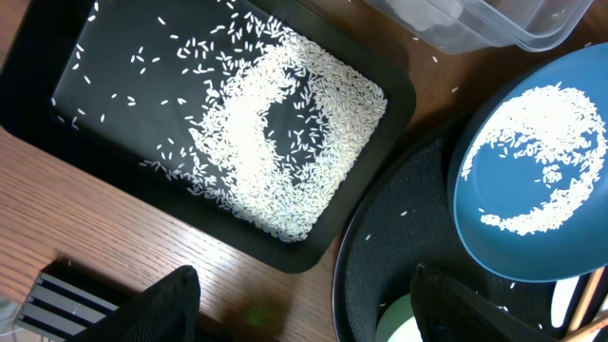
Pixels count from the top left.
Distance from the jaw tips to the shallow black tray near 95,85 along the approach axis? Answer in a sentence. Along where the gripper points, the separation between its tips and the shallow black tray near 95,85 is 19.0 centimeters.
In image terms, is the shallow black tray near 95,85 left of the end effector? yes
